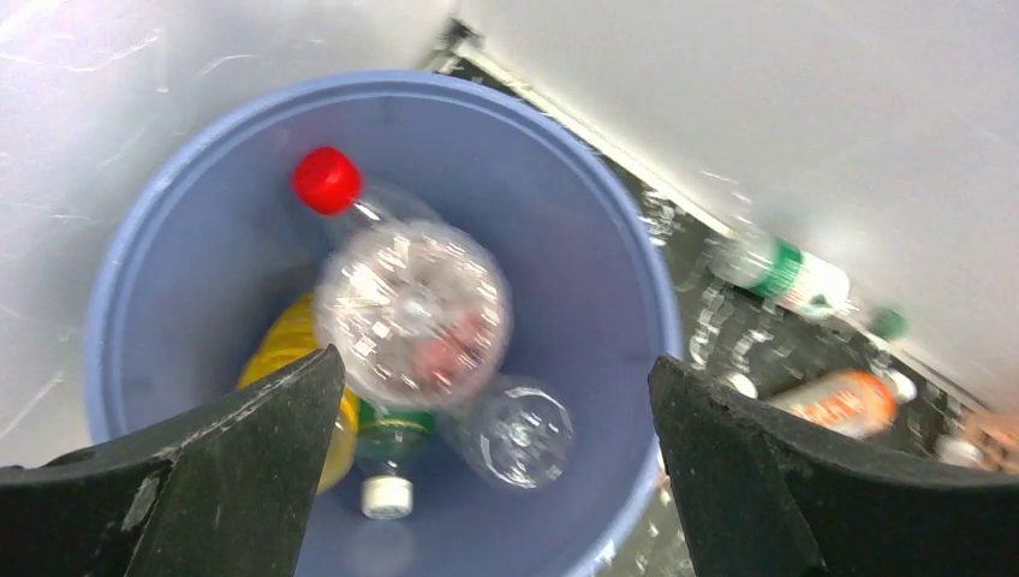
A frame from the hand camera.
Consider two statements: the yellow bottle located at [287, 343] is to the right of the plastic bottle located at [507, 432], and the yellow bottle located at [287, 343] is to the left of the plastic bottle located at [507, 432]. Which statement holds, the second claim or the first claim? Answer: the second claim
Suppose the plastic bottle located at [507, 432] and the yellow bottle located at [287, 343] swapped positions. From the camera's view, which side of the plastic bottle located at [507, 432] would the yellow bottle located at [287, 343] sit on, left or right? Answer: right
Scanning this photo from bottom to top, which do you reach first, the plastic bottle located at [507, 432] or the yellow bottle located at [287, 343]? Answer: the plastic bottle
